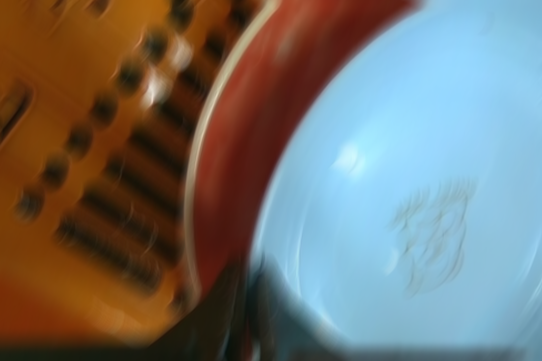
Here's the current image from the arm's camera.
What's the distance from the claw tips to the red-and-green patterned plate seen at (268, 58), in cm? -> 7
